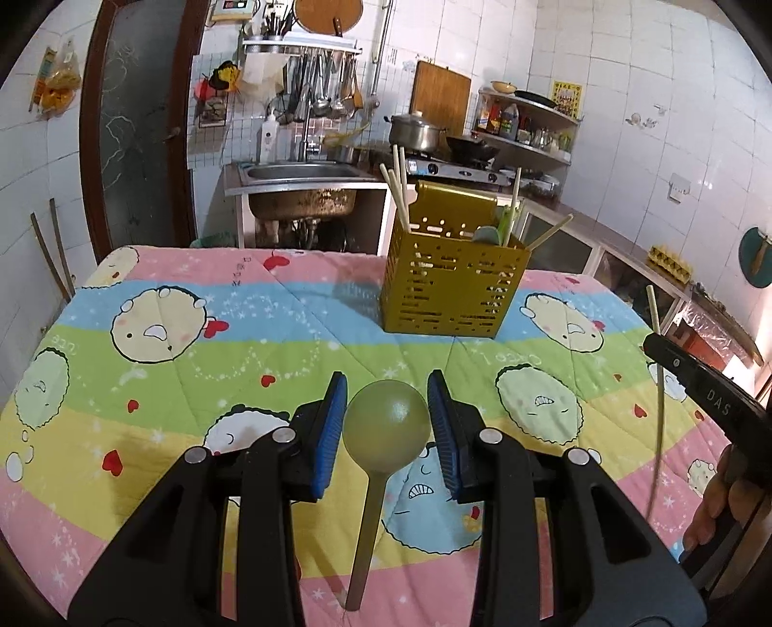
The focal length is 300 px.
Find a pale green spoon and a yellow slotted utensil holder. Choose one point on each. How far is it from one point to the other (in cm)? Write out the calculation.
Pale green spoon: at (386, 429), depth ≈ 10.6 cm
Yellow slotted utensil holder: at (454, 294), depth ≈ 33.1 cm
Difference across the image ≈ 9.8 cm
Depth difference = 33.1 − 10.6 = 22.5 cm
Straight-line distance = √(difference across the image² + depth difference²) = √(9.8² + 22.5²) = 24.5 cm
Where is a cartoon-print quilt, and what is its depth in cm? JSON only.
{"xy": [169, 376], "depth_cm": 23.3}
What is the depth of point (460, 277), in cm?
31.7
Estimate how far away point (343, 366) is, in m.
0.294
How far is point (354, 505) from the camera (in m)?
0.183
